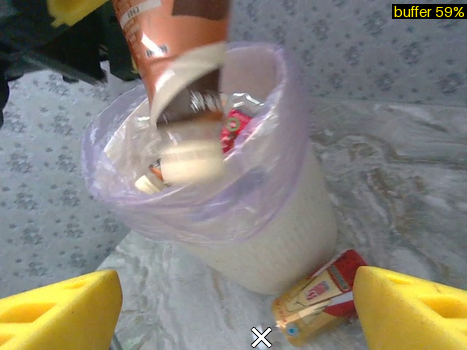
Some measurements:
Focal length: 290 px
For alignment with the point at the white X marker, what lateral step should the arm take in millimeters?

36mm right

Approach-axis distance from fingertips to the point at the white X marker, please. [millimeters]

approx. 183mm

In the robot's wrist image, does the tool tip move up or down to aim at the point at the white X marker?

down

